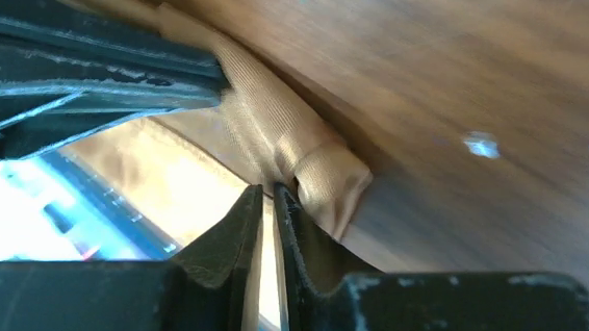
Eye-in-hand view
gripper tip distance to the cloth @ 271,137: 3.6 cm.
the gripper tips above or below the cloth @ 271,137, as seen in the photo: Below.
